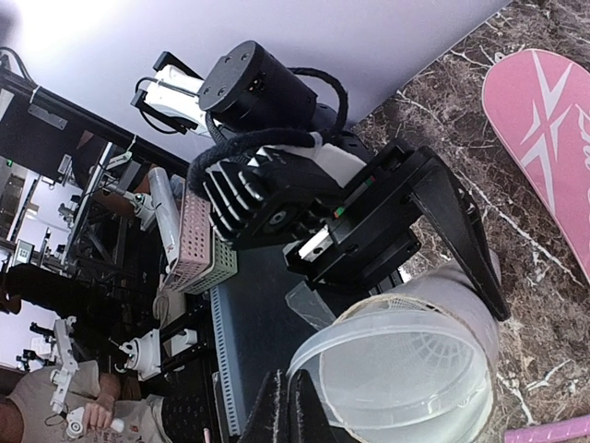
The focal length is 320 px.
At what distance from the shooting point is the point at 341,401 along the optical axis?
0.110 metres

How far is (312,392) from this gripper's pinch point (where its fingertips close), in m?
0.019

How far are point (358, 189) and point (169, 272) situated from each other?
0.687 m

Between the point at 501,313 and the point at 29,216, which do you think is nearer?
the point at 501,313

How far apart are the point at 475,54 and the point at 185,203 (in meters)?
0.762

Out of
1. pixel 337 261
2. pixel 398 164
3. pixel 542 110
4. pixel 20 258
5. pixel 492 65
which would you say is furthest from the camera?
pixel 20 258

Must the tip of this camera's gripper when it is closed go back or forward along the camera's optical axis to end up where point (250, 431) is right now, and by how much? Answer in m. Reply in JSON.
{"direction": "back", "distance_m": 0.033}

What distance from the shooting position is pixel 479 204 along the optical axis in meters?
0.437

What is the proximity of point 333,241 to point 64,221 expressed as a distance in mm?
3800

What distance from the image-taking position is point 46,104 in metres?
0.492

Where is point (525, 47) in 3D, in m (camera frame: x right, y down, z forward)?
(0.471, -0.343, 0.430)

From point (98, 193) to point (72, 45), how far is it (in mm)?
435

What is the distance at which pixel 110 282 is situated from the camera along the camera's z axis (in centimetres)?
311.1

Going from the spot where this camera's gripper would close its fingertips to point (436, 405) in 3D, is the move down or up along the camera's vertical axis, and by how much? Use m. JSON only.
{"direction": "down", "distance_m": 0.022}

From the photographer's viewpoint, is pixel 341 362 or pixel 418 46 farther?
pixel 418 46

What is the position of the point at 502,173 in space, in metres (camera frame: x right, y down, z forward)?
(0.347, -0.079, 0.421)

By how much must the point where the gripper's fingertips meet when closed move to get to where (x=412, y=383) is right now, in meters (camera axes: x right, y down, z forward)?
(0.051, 0.014, 0.017)

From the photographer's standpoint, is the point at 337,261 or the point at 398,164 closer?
the point at 398,164

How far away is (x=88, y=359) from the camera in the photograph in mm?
778

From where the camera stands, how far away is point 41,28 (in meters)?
0.390

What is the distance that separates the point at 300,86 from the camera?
7.60 inches

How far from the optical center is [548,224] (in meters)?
0.347

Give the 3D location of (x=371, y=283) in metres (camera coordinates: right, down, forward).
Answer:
(0.058, 0.042, 0.207)

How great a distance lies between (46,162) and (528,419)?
1.075 meters

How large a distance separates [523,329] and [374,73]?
0.573 metres

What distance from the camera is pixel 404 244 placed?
0.187 metres

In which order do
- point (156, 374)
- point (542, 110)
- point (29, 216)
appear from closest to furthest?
point (542, 110) → point (156, 374) → point (29, 216)
